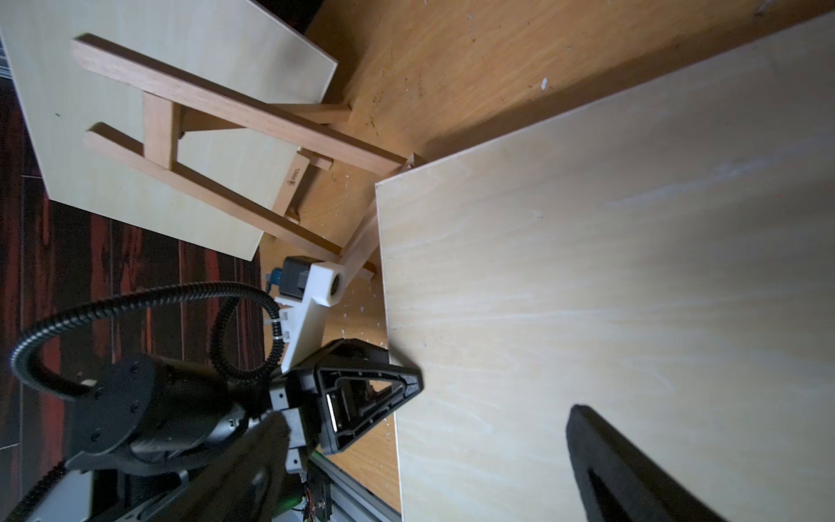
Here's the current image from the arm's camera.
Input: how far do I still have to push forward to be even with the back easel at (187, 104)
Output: Roughly 0.173 metres.
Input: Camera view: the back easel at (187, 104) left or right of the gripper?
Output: Left.
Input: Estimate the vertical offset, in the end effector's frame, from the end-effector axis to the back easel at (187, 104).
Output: Up 0.087 metres.
